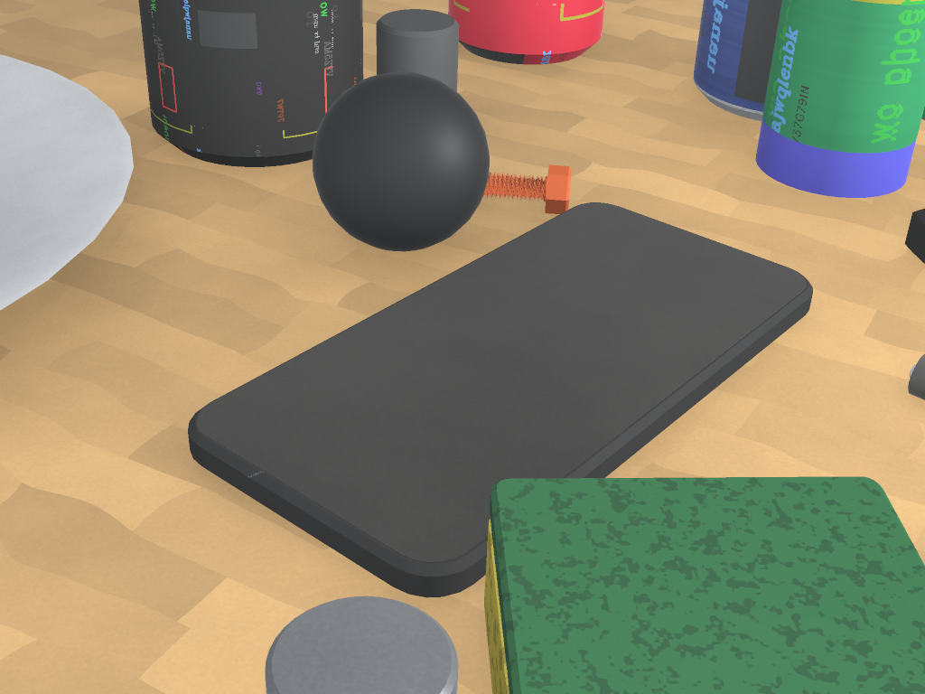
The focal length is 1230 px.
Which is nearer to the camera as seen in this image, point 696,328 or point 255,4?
point 696,328

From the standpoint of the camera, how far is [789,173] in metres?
0.387

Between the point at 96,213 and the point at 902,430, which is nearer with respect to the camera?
the point at 902,430

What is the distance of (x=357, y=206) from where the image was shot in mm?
319

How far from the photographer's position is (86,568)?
23.0 cm

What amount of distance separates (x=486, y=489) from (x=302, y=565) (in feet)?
0.126

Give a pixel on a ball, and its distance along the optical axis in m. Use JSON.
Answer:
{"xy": [400, 161], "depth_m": 0.311}

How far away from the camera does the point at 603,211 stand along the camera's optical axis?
35.0cm

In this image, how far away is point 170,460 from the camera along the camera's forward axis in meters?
0.259

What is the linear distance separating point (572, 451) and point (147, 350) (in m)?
0.109

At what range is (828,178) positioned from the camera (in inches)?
15.01

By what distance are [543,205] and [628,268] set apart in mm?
58

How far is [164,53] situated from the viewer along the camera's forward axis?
37.2 centimetres

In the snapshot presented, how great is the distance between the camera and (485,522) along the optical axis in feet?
0.764

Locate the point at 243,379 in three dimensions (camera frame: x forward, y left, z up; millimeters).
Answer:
(286, 51, -7)

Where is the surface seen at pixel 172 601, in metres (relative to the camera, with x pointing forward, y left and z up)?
(0.224, 0.053, -0.046)

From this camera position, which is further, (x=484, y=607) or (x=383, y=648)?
(x=484, y=607)

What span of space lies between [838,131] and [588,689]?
9.84 inches
